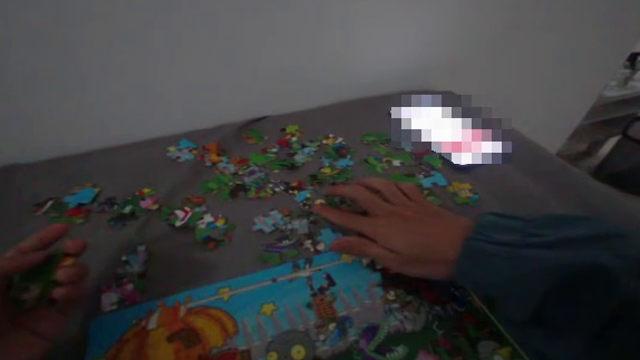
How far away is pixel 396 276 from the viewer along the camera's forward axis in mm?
328

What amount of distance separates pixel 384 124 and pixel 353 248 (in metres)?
0.25

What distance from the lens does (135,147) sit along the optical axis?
473mm

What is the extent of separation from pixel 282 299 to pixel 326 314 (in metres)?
0.04

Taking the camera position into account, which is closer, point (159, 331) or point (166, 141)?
point (159, 331)

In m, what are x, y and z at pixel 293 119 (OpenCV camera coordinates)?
(-0.040, -0.118, 0.503)

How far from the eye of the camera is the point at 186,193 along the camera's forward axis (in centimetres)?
40.1

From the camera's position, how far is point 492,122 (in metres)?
0.46

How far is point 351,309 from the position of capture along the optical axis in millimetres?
309

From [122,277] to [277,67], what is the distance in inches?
14.91

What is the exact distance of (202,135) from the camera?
0.48 m

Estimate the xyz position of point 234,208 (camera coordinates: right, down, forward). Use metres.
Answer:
(-0.090, 0.037, 0.386)

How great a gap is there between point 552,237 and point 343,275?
164 millimetres

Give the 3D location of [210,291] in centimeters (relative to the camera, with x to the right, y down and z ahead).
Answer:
(-9.0, 11.9, 32.2)

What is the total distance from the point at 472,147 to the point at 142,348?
0.42 metres

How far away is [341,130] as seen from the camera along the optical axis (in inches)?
18.87

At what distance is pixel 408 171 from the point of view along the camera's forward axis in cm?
41.9

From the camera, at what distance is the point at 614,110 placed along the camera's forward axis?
1.26 metres

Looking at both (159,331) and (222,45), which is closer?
(159,331)

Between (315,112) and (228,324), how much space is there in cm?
35.3
